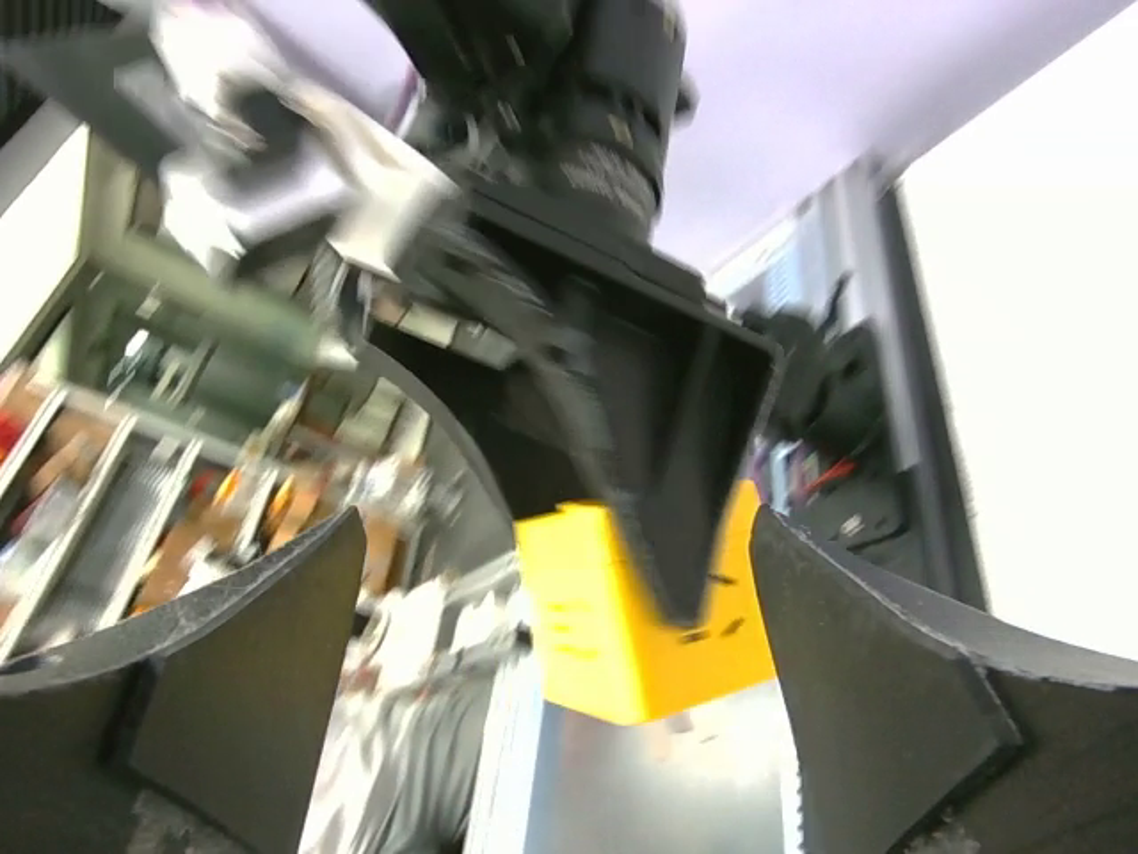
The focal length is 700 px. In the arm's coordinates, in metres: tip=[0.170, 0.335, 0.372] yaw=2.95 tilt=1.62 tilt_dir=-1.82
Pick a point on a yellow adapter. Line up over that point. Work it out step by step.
Yellow adapter: pixel (617, 666)
Going straight down, the gripper lands: right of the image
Offset right in the image ≈ -0.036 m
Offset up in the image ≈ -0.004 m
Image right, in the arm's axes = (cos(yaw), sin(yaw)) = (cos(2.95), sin(2.95)) = (-0.982, 0.190)
Image up, in the arm's axes = (-sin(yaw), cos(yaw)) = (-0.190, -0.982)
Move = offset right · image right + offset up · image up = -0.036 · (-0.982, 0.190) + (-0.004) · (-0.190, -0.982) = (0.036, -0.003) m
Target = tip + move = (0.170, 0.335) + (0.036, -0.003) = (0.206, 0.332) m
Length of the move = √(0.036² + (-0.003)²) = 0.036 m
Lined up before moving (within 0.02 m)? 0.036 ≥ 0.02, so no
